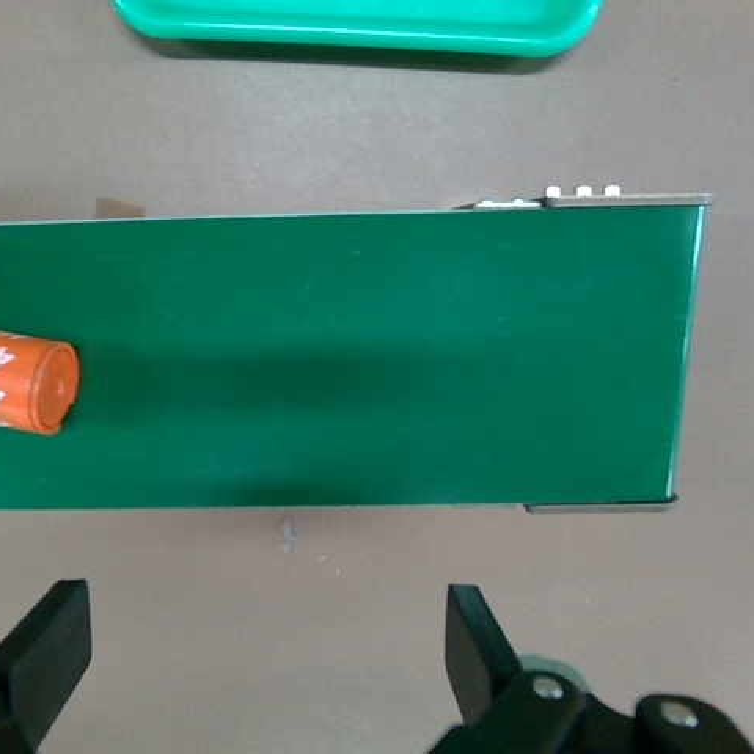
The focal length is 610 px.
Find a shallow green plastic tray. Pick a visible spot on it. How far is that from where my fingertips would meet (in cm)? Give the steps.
Where the fingertips would meet: at (273, 600), depth ≈ 16.4 cm
Shallow green plastic tray: at (355, 35), depth ≈ 31.0 cm
Forward = object depth − fingertip depth = 31.0 − 16.4 = 14.6 cm
Right of the fingertips ≈ 3.2 cm
Down from the fingertips ≈ -23.6 cm
Straight-line distance = √(forward² + right² + down²) = √(14.6² + 3.2² + (-23.6)²) = 27.9 cm
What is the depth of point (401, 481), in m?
0.314
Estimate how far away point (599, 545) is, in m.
0.398
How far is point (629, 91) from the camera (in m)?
0.336
